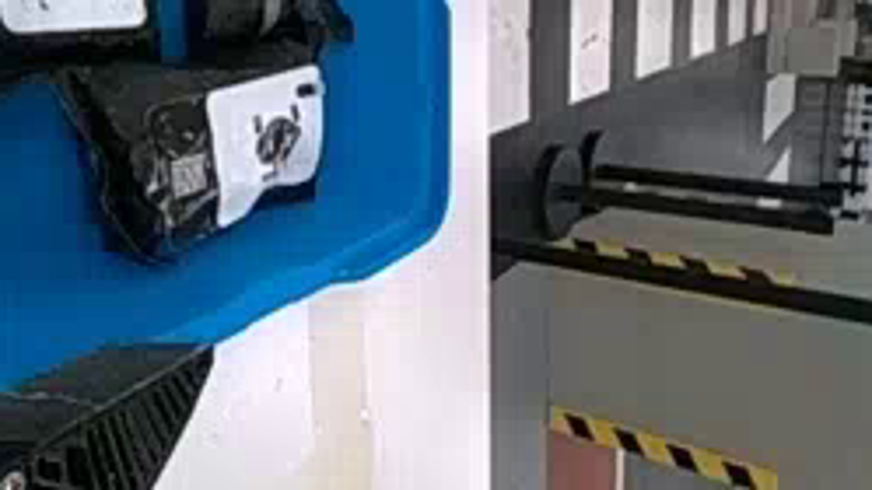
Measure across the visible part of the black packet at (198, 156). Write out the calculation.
Actual span ≈ 6.3 cm
Endpoints: (188, 72), (209, 235)
Apparent span = √((209 − 188)² + (235 − 72)²) = 164 px
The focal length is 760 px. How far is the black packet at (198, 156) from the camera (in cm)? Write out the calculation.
Distance from the camera = focal length × actual span ÷ apparent span = 760 × 6.3 ÷ 164 = 29.2 cm
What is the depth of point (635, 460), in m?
3.797
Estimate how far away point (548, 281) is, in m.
2.645
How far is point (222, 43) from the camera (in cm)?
31.3
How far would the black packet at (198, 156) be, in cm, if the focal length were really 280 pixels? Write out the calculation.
Distance from the camera = focal length × actual span ÷ apparent span = 280 × 6.3 ÷ 164 = 10.8 cm
